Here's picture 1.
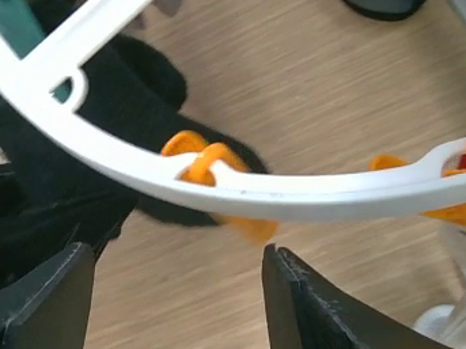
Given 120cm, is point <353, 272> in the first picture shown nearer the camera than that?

yes

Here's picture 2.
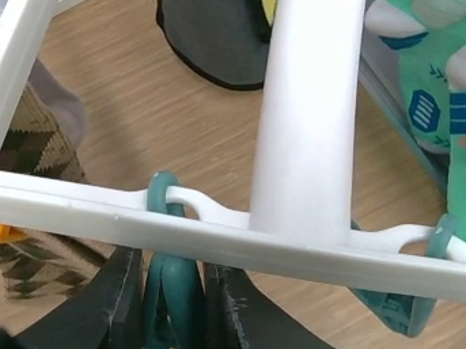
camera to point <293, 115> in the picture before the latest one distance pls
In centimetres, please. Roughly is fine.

59cm

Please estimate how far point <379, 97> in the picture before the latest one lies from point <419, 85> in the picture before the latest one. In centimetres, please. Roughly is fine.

4cm

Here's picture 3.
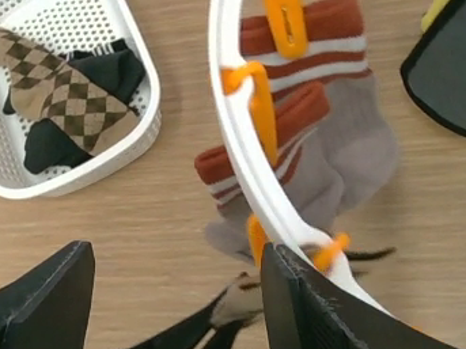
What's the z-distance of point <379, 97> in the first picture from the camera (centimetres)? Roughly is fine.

57cm

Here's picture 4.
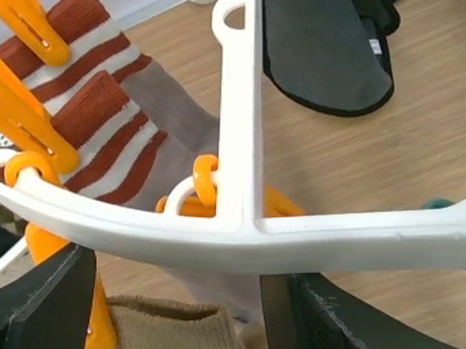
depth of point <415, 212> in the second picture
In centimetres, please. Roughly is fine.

56cm

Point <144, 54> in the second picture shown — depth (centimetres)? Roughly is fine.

64cm

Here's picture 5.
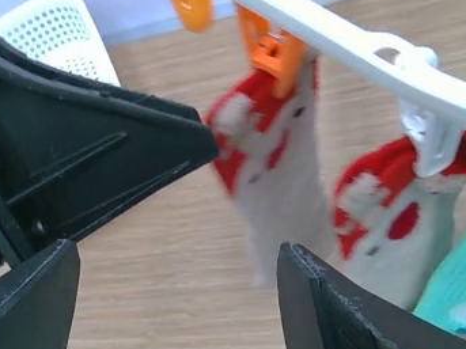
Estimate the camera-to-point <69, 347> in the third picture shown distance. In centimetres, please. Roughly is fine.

12cm

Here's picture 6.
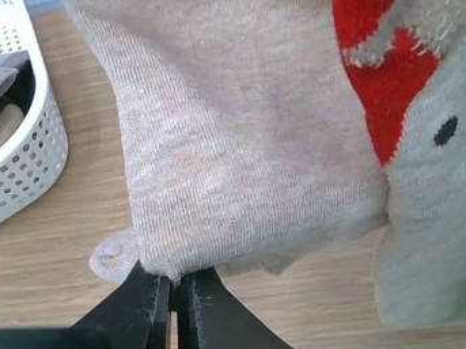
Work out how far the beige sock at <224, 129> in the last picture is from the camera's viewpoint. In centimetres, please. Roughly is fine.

12cm

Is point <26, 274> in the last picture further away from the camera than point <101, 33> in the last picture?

yes

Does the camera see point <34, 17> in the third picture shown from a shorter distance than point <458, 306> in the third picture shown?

no

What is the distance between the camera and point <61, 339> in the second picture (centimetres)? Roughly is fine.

8cm

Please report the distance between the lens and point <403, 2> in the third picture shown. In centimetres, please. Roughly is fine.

66cm

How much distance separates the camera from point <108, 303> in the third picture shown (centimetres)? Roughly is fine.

61cm

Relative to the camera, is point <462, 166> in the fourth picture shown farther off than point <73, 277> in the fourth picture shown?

yes

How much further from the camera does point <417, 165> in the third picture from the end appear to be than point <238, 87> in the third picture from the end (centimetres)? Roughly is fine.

42cm

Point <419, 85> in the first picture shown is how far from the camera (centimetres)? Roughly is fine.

56cm

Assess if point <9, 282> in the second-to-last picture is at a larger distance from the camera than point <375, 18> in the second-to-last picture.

no

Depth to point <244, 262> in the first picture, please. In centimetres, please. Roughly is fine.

54cm

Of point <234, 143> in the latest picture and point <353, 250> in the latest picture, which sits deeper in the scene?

point <353, 250> in the latest picture

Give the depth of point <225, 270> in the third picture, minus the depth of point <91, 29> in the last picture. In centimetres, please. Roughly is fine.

47cm

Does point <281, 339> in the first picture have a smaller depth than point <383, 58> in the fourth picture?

yes

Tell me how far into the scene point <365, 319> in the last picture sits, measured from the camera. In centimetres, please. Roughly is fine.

34cm

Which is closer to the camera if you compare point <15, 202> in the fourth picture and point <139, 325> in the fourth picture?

point <15, 202> in the fourth picture

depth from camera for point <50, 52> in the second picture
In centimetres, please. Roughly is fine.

64cm

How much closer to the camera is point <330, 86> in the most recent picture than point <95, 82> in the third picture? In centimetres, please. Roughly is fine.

52cm

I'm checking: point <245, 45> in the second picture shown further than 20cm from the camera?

yes

